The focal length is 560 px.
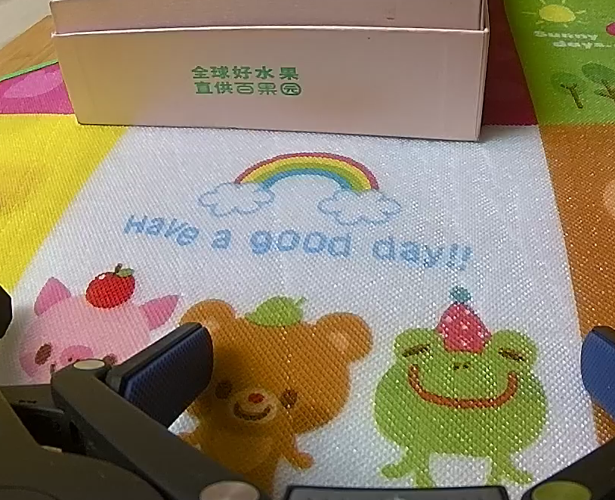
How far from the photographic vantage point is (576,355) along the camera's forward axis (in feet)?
0.453

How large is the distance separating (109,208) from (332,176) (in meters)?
0.087

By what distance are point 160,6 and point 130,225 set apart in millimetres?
88

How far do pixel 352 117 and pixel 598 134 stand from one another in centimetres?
10.3

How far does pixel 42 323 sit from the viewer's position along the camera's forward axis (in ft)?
0.554

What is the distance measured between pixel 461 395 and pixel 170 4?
178 millimetres

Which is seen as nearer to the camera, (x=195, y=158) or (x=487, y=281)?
(x=487, y=281)

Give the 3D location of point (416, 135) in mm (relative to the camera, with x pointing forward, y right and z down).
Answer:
(218, 43, -46)

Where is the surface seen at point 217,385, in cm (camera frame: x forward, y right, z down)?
(15.0, -2.5, 3.7)

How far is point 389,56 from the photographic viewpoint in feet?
0.652

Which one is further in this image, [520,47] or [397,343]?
[520,47]

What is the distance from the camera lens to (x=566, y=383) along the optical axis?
0.133 m

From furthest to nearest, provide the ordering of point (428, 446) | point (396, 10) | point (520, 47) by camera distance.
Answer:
point (520, 47)
point (396, 10)
point (428, 446)

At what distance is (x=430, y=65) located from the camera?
19.7cm

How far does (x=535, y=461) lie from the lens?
120 mm

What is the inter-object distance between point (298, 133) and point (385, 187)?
5.2cm

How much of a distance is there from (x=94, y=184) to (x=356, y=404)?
0.143 metres

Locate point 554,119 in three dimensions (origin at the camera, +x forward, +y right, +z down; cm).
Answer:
(21.6, 10.4, -5.5)

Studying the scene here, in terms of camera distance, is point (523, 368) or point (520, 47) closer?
point (523, 368)

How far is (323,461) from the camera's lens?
131 millimetres

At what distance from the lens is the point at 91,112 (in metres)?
0.247

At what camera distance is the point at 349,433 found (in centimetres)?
13.5

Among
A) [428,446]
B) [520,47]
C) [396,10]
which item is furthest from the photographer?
[520,47]
